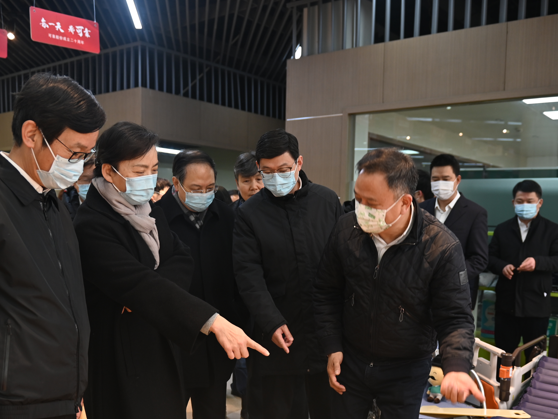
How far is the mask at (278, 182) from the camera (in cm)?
240.0
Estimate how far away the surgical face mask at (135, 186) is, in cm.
196.0
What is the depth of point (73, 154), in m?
1.39
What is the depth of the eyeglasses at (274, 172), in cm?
231.0
